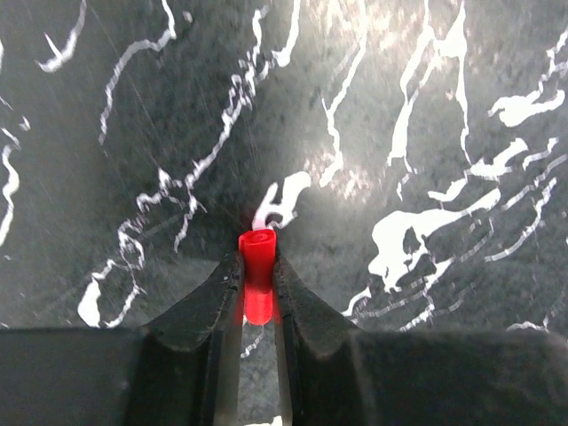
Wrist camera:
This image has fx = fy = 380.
Prompt: I want to know how far the red marker cap at <256, 276> is from the camera. Answer in a sentence.
Response: From the lens, the red marker cap at <256, 276> is about 5.5 inches away.

Prompt: I want to know how far the point at <325, 99> is from the camera. Answer in a sentence.
Response: From the lens, the point at <325, 99> is about 4.8 inches away.

Prompt: I want to know how far the point at <177, 245> is from the camera. Answer in a sentence.
Response: From the lens, the point at <177, 245> is about 5.7 inches away.

Prompt: I want to know how far the point at <541, 249> is from the camera. Answer in a sentence.
Response: From the lens, the point at <541, 249> is about 6.5 inches away.

Prompt: I want to know how far the point at <93, 190> is from the camera. Answer in a sentence.
Response: From the lens, the point at <93, 190> is about 5.1 inches away.

